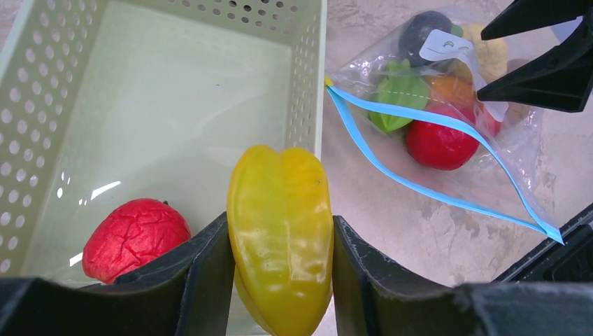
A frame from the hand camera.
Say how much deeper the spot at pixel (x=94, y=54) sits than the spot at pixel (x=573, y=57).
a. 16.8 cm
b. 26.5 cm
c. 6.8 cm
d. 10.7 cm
c
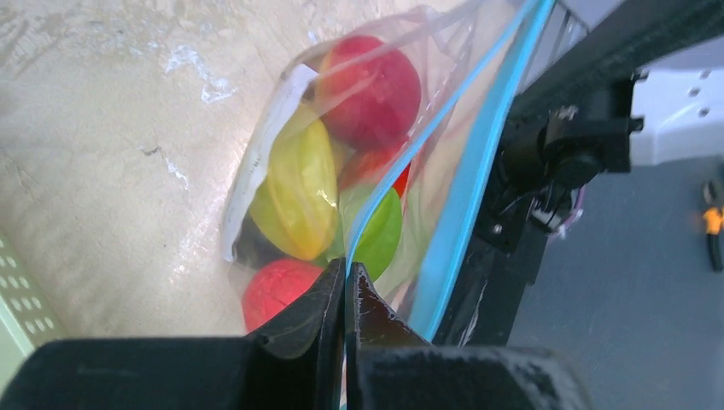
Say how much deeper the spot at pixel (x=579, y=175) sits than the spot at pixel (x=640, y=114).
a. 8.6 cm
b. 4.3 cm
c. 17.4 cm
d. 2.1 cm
b
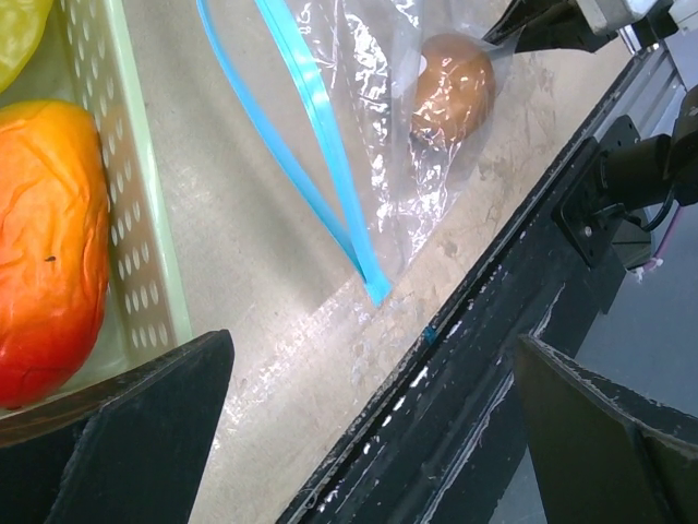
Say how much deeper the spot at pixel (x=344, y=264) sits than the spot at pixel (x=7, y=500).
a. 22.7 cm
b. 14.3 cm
a
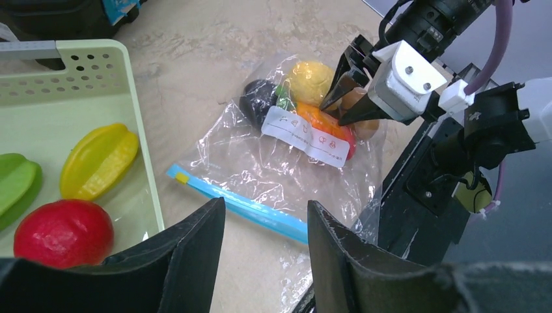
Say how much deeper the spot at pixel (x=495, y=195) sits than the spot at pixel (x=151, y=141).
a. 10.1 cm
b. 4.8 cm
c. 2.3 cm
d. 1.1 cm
a
